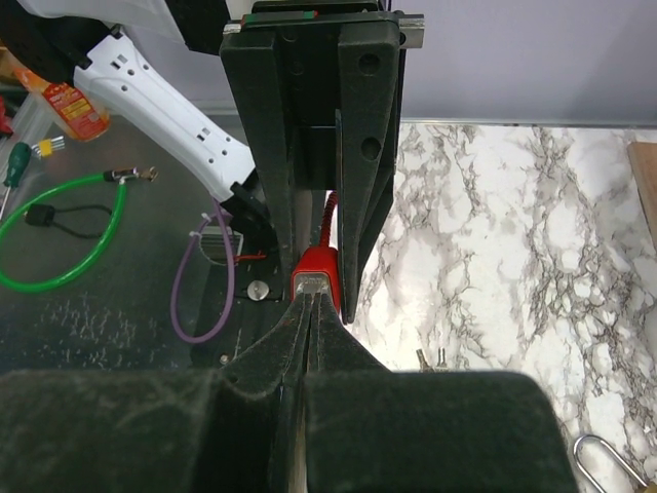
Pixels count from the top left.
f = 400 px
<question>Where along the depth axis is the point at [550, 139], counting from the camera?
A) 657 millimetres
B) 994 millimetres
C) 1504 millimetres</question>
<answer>A</answer>
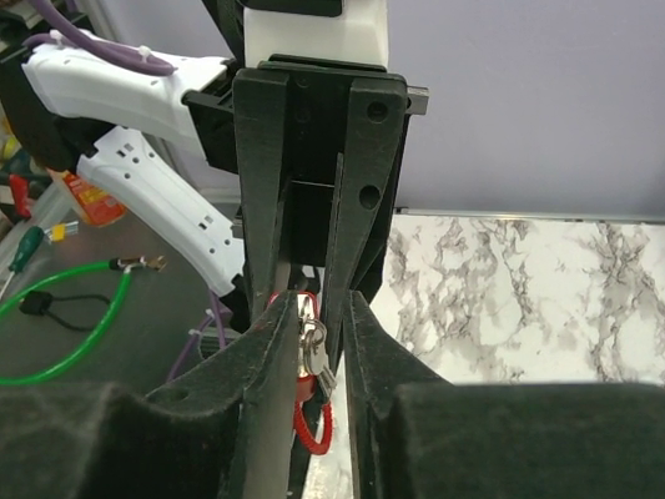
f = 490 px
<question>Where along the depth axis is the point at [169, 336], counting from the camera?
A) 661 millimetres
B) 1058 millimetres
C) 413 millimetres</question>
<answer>A</answer>
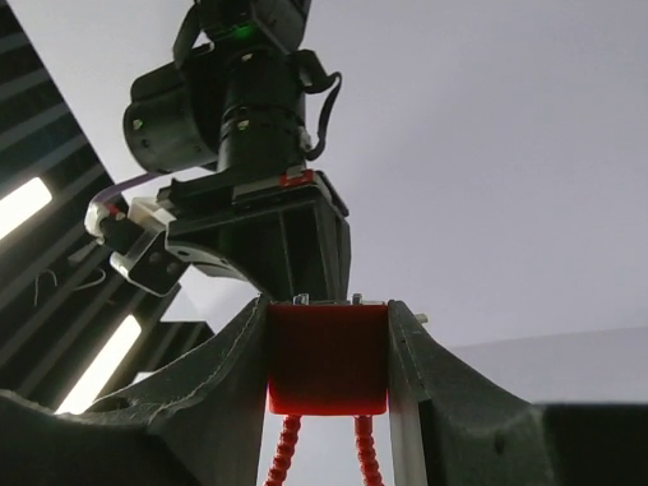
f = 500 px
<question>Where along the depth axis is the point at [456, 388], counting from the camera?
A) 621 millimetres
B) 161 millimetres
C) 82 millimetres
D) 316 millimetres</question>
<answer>C</answer>
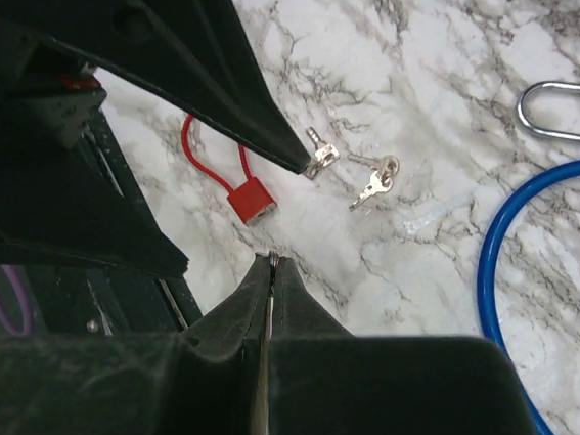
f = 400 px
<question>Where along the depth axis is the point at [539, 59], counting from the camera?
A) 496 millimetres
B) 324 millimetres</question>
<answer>B</answer>
